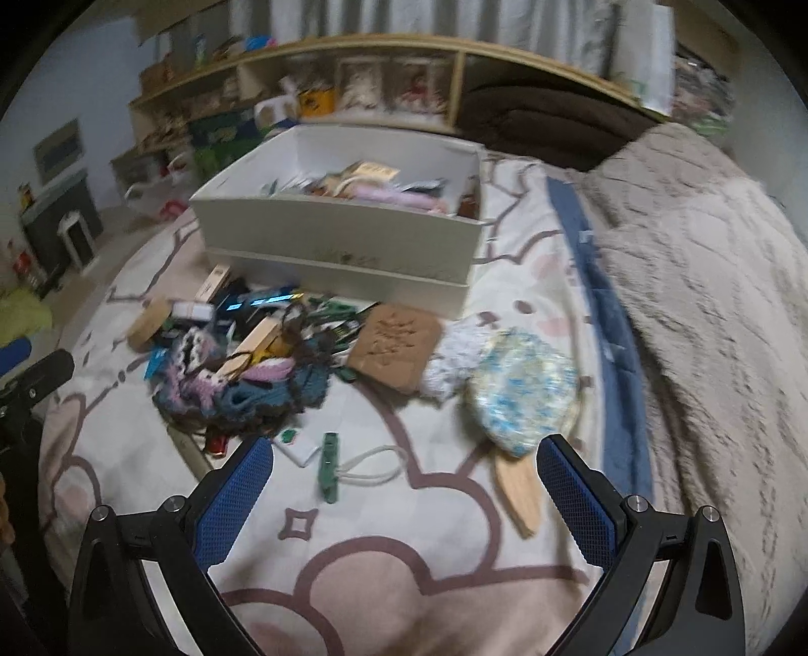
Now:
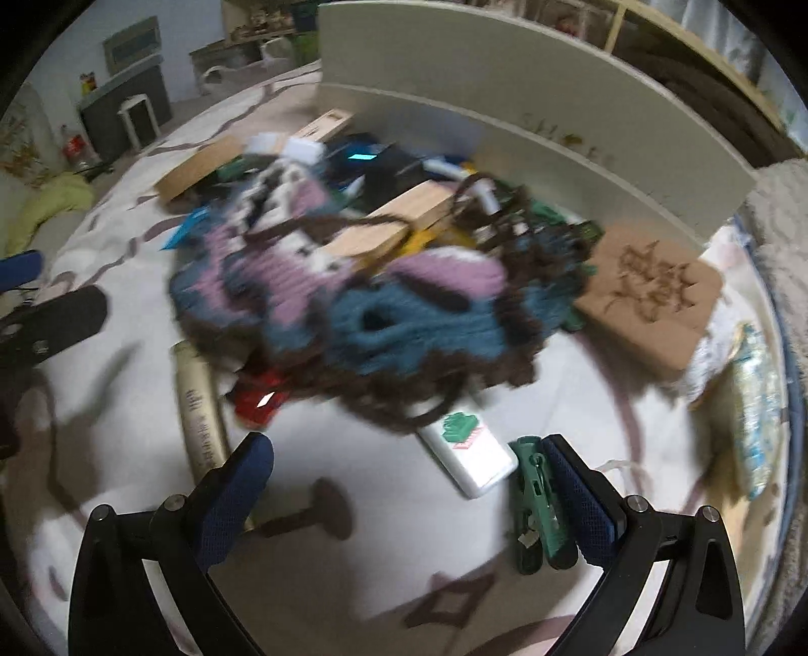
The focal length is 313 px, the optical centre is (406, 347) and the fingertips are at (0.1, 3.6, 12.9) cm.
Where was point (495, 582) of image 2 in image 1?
[319, 510]
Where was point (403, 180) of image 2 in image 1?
[252, 322]
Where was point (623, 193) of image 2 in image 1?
[390, 277]
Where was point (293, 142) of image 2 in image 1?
[196, 308]
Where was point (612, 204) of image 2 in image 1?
[389, 285]
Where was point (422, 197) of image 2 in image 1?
[261, 330]
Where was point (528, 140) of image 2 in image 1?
[323, 267]
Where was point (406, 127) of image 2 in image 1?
[260, 272]
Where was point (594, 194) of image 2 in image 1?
[374, 284]
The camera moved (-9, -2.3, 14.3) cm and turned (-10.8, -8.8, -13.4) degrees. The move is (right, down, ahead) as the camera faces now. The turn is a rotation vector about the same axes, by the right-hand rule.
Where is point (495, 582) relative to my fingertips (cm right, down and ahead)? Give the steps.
Same point in image 1: (319, 510)
Lens distortion: too large to triangulate
Depth by eye: about 9.4 cm
Right of the camera: about 3.5 cm
Down from the camera: about 9.3 cm
Offset = (right, down, depth) - fingertips = (3.5, 9.3, 9.4) - (0.1, 3.6, 12.9) = (3.4, 5.7, -3.5) cm
Would the fingertips close on that exact spot? no
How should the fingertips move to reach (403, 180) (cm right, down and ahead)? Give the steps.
Same point in image 1: (252, 322)
Lens distortion: too large to triangulate
Depth by eye: about 16.1 cm
Right of the camera: about -0.2 cm
Down from the camera: about -9.5 cm
Offset = (right, down, depth) - fingertips = (-0.2, -9.5, 16.1) - (0.1, 3.6, 12.9) = (-0.3, -13.1, 3.2) cm
Would the fingertips close on that exact spot? no
